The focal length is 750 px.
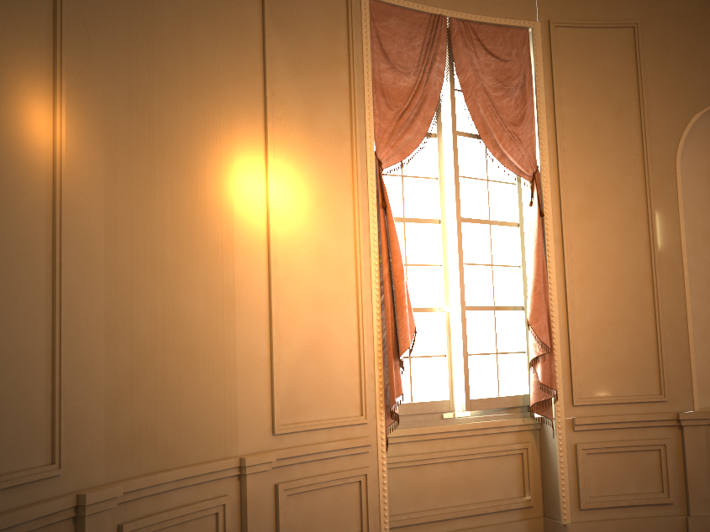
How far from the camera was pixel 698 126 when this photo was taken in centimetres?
551

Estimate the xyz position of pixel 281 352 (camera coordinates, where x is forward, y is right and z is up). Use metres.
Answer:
(4.18, -0.41, -0.48)

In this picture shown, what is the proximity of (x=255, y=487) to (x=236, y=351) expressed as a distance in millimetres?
710

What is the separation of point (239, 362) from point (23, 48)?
1794 mm

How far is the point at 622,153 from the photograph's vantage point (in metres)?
5.37

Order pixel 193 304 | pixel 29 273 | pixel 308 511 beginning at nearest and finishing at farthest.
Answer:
pixel 29 273 → pixel 193 304 → pixel 308 511

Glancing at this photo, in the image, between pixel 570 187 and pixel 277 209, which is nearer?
pixel 277 209

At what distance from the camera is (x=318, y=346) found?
4.38 meters

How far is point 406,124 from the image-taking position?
16.2 feet

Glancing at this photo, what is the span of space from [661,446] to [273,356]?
2.89 meters

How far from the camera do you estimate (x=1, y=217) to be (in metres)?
2.76

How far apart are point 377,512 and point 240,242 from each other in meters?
1.84

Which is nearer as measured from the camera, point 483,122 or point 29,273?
point 29,273

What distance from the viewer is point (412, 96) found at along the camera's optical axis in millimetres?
4953

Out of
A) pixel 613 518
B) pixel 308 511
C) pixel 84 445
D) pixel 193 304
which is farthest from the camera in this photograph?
pixel 613 518

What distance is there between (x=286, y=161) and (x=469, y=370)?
74.7 inches

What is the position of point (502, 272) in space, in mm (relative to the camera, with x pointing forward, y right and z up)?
(5335, 1070, -45)

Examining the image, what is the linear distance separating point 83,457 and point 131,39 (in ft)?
6.21

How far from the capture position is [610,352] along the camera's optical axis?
5.19 m

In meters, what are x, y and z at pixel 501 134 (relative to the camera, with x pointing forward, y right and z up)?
(5.21, 1.03, 0.93)

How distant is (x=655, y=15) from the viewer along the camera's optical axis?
5481 mm

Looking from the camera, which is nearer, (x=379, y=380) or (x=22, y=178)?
(x=22, y=178)

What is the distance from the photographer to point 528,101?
5318 mm
